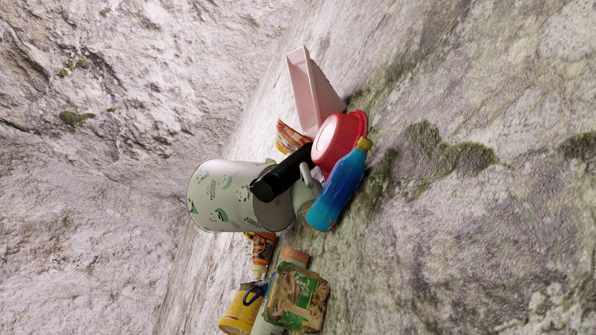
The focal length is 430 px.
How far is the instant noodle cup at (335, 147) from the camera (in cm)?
104.6
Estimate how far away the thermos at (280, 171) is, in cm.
109.0
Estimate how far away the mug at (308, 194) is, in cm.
99.9
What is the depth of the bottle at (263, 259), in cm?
123.2
